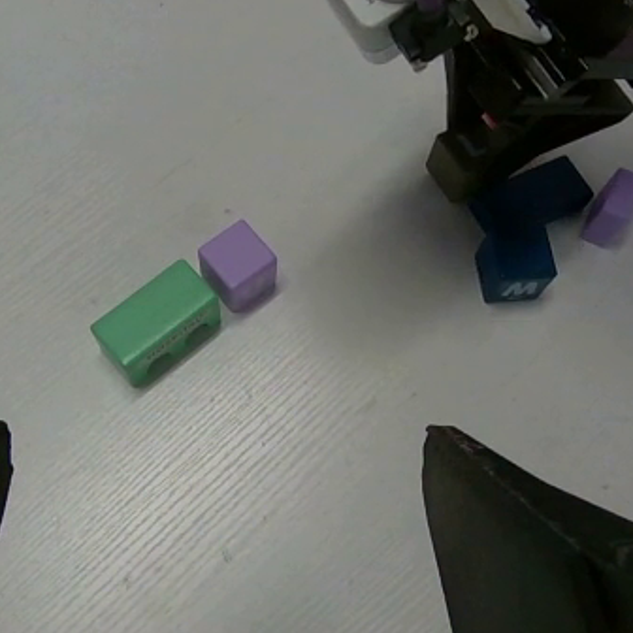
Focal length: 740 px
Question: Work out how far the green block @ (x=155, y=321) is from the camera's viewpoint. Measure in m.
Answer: 0.364 metres

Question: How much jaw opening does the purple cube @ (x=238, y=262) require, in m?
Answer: 0.034 metres

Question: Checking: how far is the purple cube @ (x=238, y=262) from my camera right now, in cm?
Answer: 37.2 centimetres

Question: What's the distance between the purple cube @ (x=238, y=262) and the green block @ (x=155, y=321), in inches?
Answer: 2.0 inches

